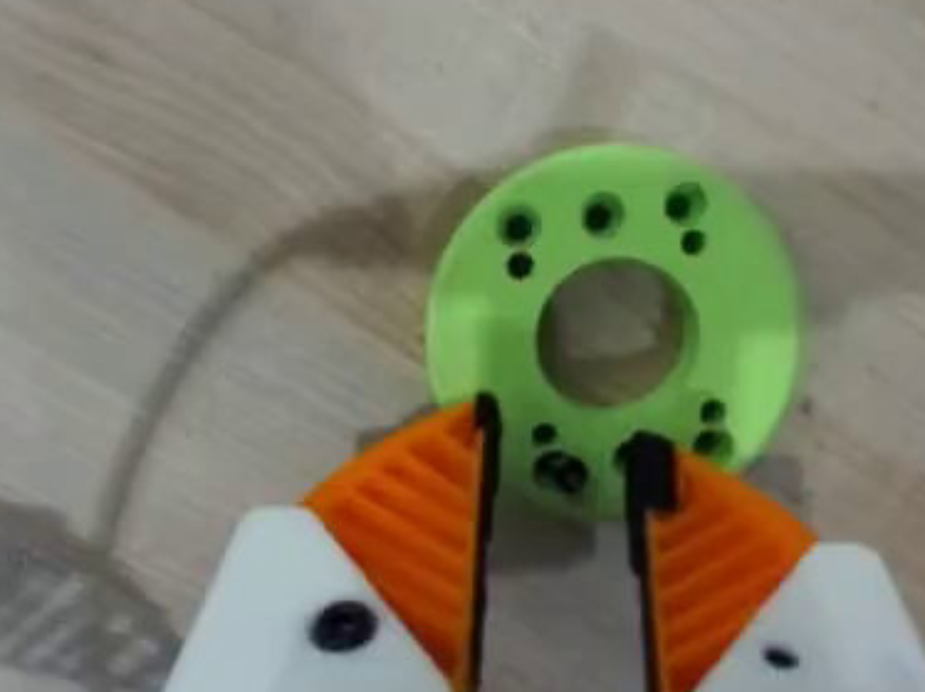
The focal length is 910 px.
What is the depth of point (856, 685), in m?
0.127
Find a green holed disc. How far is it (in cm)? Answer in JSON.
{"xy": [604, 203], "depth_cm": 20.0}
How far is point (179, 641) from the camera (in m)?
0.232
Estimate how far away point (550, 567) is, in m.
0.235
